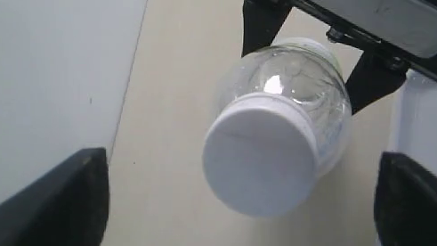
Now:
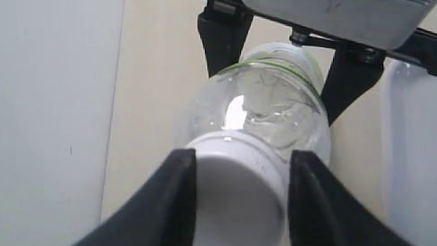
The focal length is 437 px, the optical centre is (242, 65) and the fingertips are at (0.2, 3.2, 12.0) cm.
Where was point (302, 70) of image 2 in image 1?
[332, 64]
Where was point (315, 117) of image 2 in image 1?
[344, 103]
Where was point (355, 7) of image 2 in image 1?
[402, 13]
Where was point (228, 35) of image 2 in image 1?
[270, 19]
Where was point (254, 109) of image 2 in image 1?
[291, 86]
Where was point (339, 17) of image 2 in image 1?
[386, 19]
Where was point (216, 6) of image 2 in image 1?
out of view
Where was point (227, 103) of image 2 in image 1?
[266, 77]
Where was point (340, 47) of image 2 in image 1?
[368, 52]
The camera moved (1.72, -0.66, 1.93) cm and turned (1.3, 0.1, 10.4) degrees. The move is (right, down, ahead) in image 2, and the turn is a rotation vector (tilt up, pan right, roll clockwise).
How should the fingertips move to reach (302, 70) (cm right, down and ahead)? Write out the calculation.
In image 1: (332, 64)
Lens distortion: small
Without the rotation = (332, 64) rotated by (-1.3, -0.1, -10.4) degrees = (330, 58)
Parallax in x = 330 − 302 = 28 px
Pixels from centre = 330 − 242 = 88 px
Depth = (focal length × move right − pixels from centre × move ahead) ÷ parallax = (437 × 1.72 − 88 × 1.93) ÷ 28 = (751.64 − 169.84) ÷ 28 = 581.8 ÷ 28 = 20.8 cm
Right of the camera = (x − centre x) × depth ÷ focal length = (302 − 242) × 20.8 ÷ 437 = 2.9 cm
Down from the camera = (y − centre y) × depth ÷ focal length = (70 − 65) × 20.8 ÷ 437 = 0.2 cm
Offset = (right, down, depth) − fingertips = (2.9, 0.2, 20.8) − (0.2, 3.2, 12.0) = (2.7, -3.0, 8.8) cm
Between the fingers? no
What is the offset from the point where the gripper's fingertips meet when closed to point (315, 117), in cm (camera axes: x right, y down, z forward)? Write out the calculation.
In image 1: (344, 103)
Lens distortion: small
Without the rotation = (344, 103) rotated by (-1.3, -0.1, -10.4) degrees = (349, 94)
Parallax in x = 349 − 315 = 34 px
Pixels from centre = 349 − 242 = 107 px
Depth = (focal length × move right − pixels from centre × move ahead) ÷ parallax = (437 × 1.72 − 107 × 1.93) ÷ 34 = (751.64 − 206.51) ÷ 34 = 545.13 ÷ 34 = 16.0 cm
Right of the camera = (x − centre x) × depth ÷ focal length = (315 − 242) × 16.0 ÷ 437 = 2.7 cm
Down from the camera = (y − centre y) × depth ÷ focal length = (117 − 65) × 16.0 ÷ 437 = 1.9 cm
Offset = (right, down, depth) − fingertips = (2.7, 1.9, 16.0) − (0.2, 3.2, 12.0) = (2.5, -1.3, 4.0) cm
Between the fingers? no
